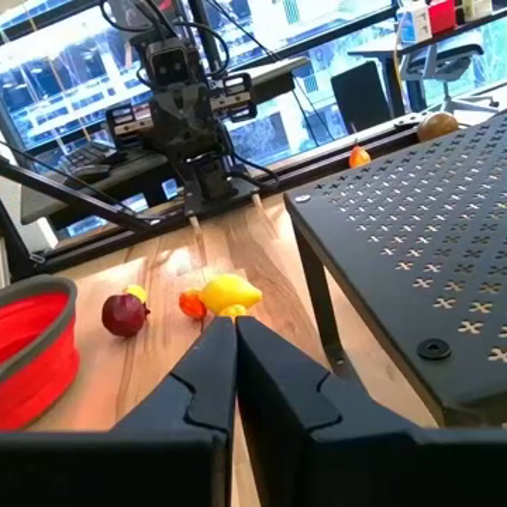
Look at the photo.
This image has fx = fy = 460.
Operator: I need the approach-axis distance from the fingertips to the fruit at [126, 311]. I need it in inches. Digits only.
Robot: 13.2
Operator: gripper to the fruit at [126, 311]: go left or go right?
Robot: left
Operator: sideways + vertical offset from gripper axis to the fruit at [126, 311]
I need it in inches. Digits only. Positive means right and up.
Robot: (-3.5, -6.8)
